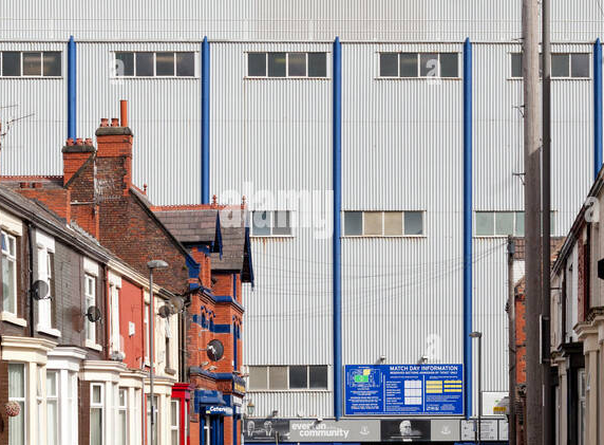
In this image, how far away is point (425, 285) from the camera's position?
65.7 metres

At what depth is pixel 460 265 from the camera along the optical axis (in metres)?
65.5

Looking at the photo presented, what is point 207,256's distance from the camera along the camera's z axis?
2425 inches

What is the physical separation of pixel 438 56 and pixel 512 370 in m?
16.7

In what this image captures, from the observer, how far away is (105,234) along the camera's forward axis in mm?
55841

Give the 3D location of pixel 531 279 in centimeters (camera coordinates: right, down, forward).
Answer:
(272, 68, 1902)

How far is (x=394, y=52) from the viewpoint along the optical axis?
64.7 meters

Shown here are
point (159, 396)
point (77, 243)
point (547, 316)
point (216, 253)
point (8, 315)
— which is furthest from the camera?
point (216, 253)

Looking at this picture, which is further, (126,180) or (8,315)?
(126,180)

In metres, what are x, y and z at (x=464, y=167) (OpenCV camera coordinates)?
(6.55, -2.22, 64.93)

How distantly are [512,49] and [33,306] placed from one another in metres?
32.3

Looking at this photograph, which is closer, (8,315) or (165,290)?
(8,315)

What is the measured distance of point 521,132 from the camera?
213ft

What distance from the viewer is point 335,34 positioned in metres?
65.2

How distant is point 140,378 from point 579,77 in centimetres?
2568

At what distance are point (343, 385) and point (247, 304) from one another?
17.6ft

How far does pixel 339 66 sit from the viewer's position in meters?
64.4

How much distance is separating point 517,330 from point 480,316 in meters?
1.60

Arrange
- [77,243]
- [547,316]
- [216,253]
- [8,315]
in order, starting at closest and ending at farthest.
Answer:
1. [547,316]
2. [8,315]
3. [77,243]
4. [216,253]

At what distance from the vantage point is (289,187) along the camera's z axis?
6524 centimetres

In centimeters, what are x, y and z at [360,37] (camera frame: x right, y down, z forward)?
(237, -749, 6518)

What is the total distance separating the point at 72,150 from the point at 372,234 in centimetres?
1432

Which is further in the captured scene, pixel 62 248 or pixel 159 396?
pixel 159 396
